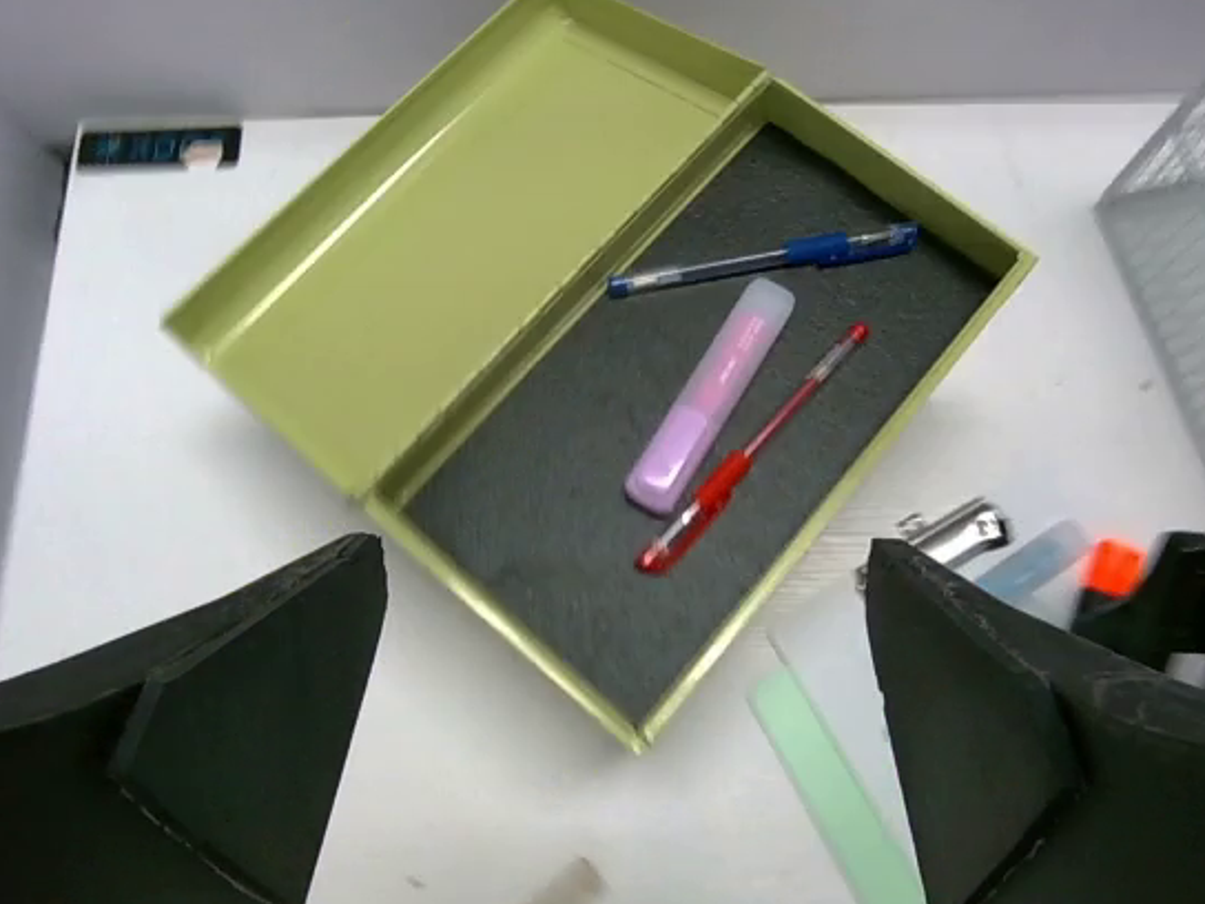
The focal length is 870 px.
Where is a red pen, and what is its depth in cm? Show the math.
Location: (661, 555)
Opposite edges: (647, 572), (864, 324)
Apparent span = √((864 - 647)² + (572 - 324)²) = 330 px
Real span ≈ 14.9 cm
Depth = focal length × real span / apparent span = 870 × 14.9 / 330 = 39.3 cm
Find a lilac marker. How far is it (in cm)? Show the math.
Location: (672, 459)
Opposite edges: (641, 507), (776, 285)
Apparent span = √((776 - 641)² + (507 - 285)²) = 260 px
Real span ≈ 11.9 cm
Depth = focal length × real span / apparent span = 870 × 11.9 / 260 = 39.8 cm
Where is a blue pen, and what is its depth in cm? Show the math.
Location: (833, 249)
Opposite edges: (608, 283), (917, 237)
Apparent span = √((917 - 608)² + (283 - 237)²) = 312 px
Real span ≈ 14.7 cm
Depth = focal length × real span / apparent span = 870 × 14.7 / 312 = 41.0 cm
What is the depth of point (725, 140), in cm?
41.8
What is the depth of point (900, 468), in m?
0.534
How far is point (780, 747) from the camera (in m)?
0.486
